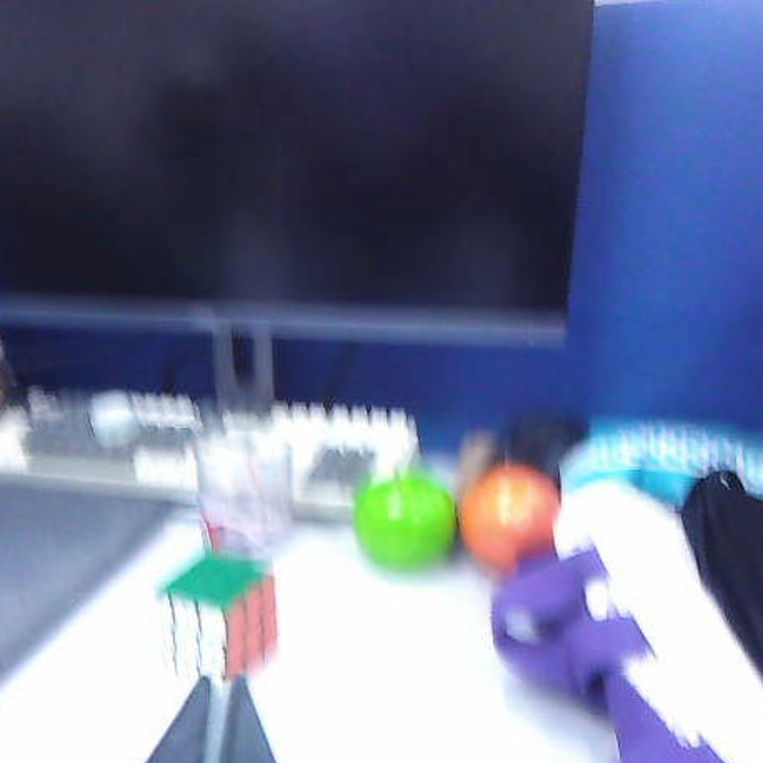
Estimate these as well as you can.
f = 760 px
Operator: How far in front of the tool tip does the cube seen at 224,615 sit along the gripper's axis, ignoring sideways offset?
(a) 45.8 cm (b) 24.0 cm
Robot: (b)
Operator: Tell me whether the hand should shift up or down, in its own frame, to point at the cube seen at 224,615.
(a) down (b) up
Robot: (a)
